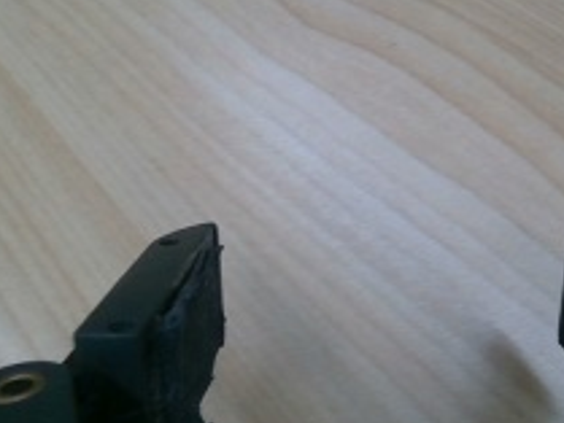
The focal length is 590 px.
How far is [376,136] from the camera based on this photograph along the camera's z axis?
14.2 centimetres

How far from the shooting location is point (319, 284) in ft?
0.41

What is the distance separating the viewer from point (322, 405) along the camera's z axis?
11.1 cm

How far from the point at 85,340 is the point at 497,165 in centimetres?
10.4

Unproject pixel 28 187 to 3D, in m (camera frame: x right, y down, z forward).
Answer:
(-0.058, -0.006, 0.142)

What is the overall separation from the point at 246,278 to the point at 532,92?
0.286 ft

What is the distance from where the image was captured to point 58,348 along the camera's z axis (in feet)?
0.40

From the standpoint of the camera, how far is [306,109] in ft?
0.48

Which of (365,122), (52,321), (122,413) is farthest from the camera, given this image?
(365,122)

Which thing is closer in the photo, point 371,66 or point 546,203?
point 546,203

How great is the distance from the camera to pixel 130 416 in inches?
2.62

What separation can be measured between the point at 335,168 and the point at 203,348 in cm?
6.6

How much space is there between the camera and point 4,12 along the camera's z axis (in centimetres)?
17.2

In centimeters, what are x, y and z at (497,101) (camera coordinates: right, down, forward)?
(5.5, -2.8, 14.5)

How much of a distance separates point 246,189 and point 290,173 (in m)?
0.01

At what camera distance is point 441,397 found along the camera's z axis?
4.33 inches

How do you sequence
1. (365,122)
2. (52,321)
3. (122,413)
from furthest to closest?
(365,122)
(52,321)
(122,413)

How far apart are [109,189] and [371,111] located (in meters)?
0.07

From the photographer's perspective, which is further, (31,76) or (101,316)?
(31,76)

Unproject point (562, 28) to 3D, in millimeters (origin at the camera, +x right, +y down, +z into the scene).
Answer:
(78, -51, 157)

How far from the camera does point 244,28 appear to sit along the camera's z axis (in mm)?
163

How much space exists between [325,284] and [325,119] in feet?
0.14

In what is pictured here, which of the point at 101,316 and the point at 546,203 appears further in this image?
the point at 546,203
